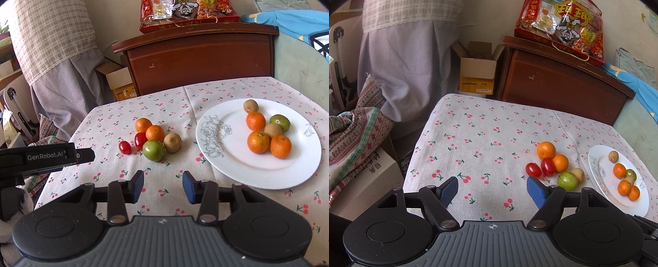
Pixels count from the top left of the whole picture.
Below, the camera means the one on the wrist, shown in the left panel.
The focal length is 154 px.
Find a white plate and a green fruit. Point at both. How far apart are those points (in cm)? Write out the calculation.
White plate: at (236, 160), depth: about 17.2 cm
Green fruit: at (153, 150), depth: about 20.4 cm
Gap in the image plane: about 10.4 cm
Depth gap = 20.4 - 17.2 = 3.2 cm
Total distance = sqrt(gap in the image plane^2 + depth gap^2) = sqrt(10.4^2 + 3.2^2) = 10.9 cm
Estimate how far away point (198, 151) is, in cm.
20.8
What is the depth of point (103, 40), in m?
0.688
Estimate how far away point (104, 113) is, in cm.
39.3
